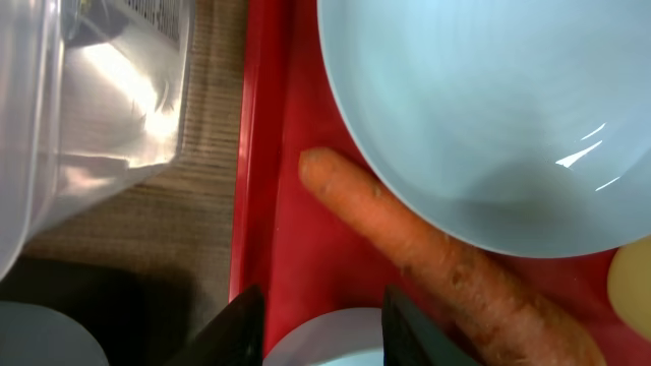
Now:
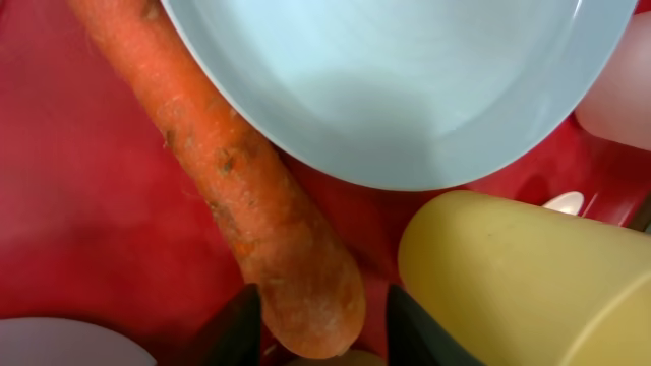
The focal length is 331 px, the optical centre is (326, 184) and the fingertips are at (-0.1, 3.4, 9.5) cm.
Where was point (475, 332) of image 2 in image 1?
out of view
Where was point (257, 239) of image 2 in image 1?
[495, 328]
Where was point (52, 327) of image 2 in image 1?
out of view
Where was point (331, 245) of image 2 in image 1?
[556, 317]
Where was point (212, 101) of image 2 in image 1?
[432, 236]
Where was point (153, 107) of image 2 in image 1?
[392, 253]
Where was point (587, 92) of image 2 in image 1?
out of view
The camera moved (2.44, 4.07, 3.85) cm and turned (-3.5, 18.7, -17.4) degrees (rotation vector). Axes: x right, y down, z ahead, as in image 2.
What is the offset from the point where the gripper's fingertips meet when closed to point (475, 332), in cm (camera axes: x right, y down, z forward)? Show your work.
Same point in image 1: out of view, so can't triangulate
Estimated depth ≈ 9.6 cm
Right of the camera = (x − centre x) × depth ÷ focal length = (475 − 326) × 9.6 ÷ 331 = 4.3 cm
Down from the camera = (y − centre y) × depth ÷ focal length = (332 − 184) × 9.6 ÷ 331 = 4.3 cm
From the fingertips = (right, down, depth) − fingertips = (4.3, 4.3, 9.6) − (-0.1, 3.4, 9.5) = (4.4, 0.9, 0.1) cm
Between the fingers? maybe
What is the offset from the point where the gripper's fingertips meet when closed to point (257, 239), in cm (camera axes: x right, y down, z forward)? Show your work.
Same point in image 1: (495, 328)
Lens distortion: small
Corrected for the turn = (495, 328) rotated by (3.5, -18.7, 17.4) degrees = (333, 318)
Parallax in y = 318 − 239 = 79 px
Pixels from centre = 318 − 184 = 134 px
Depth = (focal length × move down − pixels from centre × move ahead) ÷ parallax = (331 × 4.07 − 134 × 3.85) ÷ 79 = (1347.17 − 515.9) ÷ 79 = 831.27 ÷ 79 = 10.5 cm
Right of the camera = (x − centre x) × depth ÷ focal length = (257 − 326) × 10.5 ÷ 331 = -2.2 cm
Down from the camera = (y − centre y) × depth ÷ focal length = (239 − 184) × 10.5 ÷ 331 = 1.7 cm
From the fingertips = (right, down, depth) − fingertips = (-2.2, 1.7, 10.5) − (-0.1, 3.4, 9.5) = (-2.1, -1.7, 1.0) cm
Between the fingers? no
